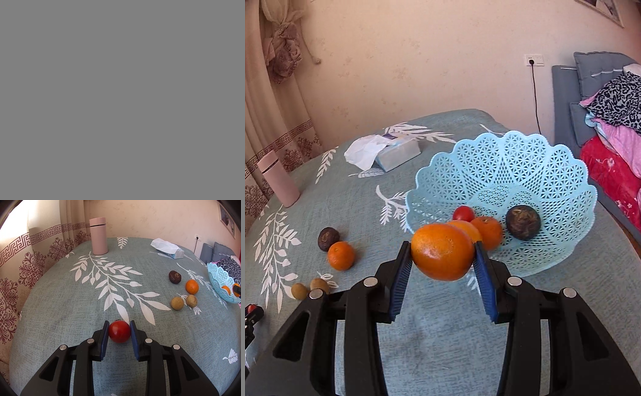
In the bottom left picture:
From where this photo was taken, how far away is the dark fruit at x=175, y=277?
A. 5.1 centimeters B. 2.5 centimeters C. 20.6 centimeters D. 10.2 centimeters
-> C
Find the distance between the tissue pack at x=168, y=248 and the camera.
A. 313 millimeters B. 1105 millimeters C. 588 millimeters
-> A
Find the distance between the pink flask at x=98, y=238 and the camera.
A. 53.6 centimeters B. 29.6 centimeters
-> B
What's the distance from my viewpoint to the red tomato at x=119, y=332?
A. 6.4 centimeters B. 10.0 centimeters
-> B
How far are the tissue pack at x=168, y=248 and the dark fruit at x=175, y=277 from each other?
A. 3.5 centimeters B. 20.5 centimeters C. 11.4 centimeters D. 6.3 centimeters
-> B
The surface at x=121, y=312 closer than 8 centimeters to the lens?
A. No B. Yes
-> A
